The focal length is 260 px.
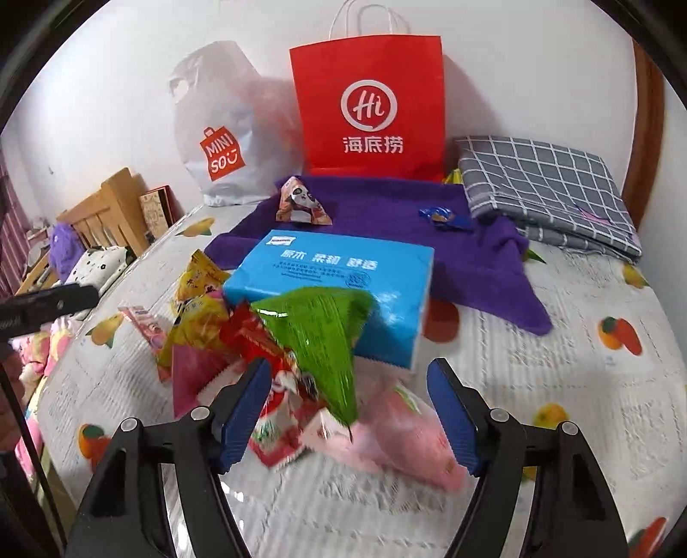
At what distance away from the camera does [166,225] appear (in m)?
0.69

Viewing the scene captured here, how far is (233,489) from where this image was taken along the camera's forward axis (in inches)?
4.95

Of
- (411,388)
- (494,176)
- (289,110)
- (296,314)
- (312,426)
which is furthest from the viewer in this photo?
(289,110)

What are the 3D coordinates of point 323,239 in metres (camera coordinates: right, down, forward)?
(-0.022, -0.044, 0.218)

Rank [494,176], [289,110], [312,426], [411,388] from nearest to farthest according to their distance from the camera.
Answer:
1. [312,426]
2. [411,388]
3. [494,176]
4. [289,110]

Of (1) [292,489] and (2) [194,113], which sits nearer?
(1) [292,489]

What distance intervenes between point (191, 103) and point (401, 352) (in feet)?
1.58

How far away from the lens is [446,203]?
1.148 feet

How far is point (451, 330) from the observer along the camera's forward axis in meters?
0.21

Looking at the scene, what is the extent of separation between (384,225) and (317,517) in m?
0.32

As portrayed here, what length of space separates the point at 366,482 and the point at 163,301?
0.30m

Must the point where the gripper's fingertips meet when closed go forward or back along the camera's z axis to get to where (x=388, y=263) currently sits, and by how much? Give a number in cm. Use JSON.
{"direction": "forward", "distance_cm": 5.8}

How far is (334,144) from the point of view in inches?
14.85

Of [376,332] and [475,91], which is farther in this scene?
[475,91]

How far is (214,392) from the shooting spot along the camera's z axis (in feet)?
0.50

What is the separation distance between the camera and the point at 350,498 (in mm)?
122

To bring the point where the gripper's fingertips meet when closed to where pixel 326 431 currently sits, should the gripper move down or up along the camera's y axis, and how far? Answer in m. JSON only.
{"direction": "down", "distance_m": 0.049}

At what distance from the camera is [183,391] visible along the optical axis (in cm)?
14.8

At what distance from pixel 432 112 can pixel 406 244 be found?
0.25 meters

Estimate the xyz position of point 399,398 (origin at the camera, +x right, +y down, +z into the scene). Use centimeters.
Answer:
(3.2, 6.8, 15.7)

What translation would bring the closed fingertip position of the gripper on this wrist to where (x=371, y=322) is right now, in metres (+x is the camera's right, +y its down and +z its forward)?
(0.012, -0.018, 0.031)

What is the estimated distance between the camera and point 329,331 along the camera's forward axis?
0.367 ft

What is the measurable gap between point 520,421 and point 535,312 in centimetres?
9.9

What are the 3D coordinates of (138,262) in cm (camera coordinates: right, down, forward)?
(-37.2, -5.1, 35.8)

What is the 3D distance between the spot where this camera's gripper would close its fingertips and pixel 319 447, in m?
0.06

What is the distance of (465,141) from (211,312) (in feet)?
1.53

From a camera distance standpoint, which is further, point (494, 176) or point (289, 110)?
point (289, 110)
